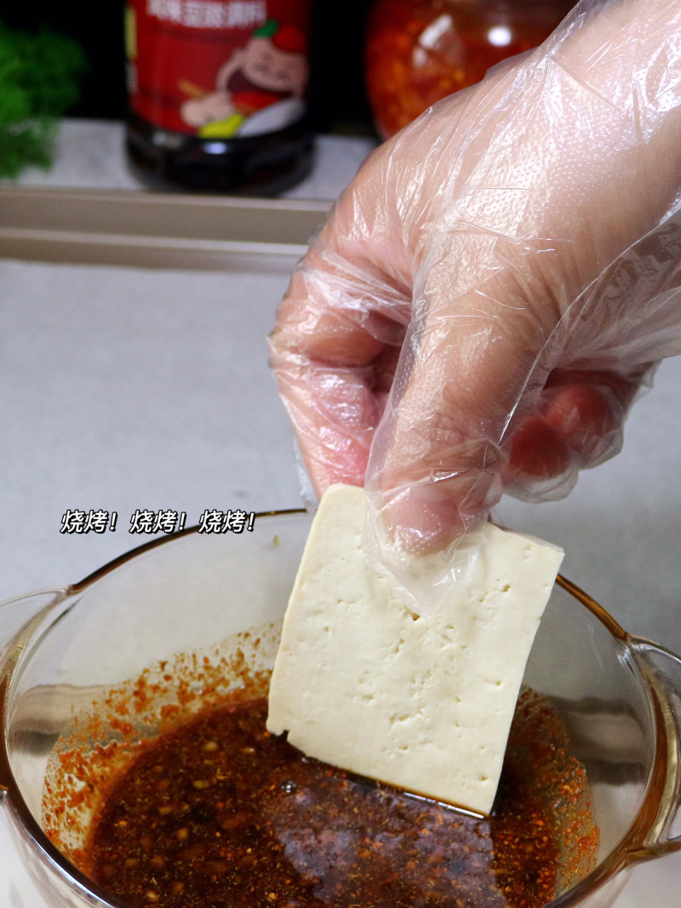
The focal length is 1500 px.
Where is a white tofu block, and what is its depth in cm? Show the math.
Position in the image: (406, 660)
Edge pixels: (286, 617), (515, 701)
Size in the image = √((515 - 286)² + (701 - 617)²) = 244 px
True size ≈ 5.8 cm
Distance = focal length × true size / size in the image = 1500 × 5.8 / 244 = 35.7 cm
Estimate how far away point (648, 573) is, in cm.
44.3
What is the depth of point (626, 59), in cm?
30.5
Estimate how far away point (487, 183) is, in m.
0.313
